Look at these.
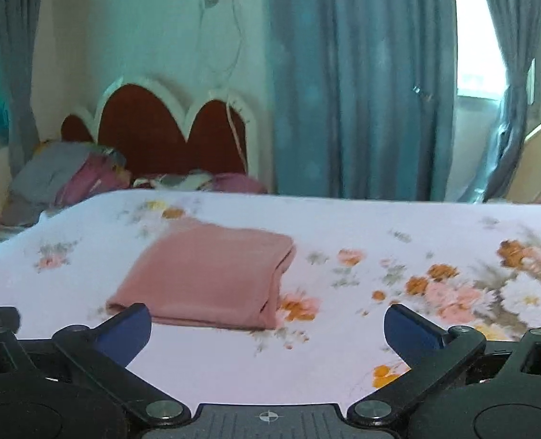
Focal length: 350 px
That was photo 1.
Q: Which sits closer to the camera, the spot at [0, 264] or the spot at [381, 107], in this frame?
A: The spot at [0, 264], it seems.
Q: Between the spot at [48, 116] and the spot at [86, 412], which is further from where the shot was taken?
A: The spot at [48, 116] lies farther out.
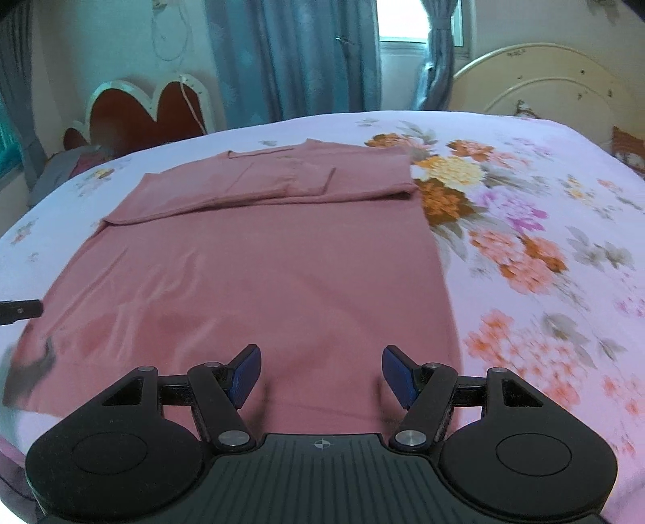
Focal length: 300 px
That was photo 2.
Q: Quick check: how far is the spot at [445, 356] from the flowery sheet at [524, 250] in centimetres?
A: About 17.5 cm apart.
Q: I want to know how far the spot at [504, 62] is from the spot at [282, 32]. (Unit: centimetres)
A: About 114.3 cm.
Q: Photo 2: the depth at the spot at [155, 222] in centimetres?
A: The camera is 39.1 cm from the spot at [155, 222].
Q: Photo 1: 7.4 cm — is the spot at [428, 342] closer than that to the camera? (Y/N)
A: N.
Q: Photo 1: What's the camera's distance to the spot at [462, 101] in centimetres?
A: The depth is 143.2 cm.
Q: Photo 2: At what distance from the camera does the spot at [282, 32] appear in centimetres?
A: The spot at [282, 32] sits about 110.0 cm away.
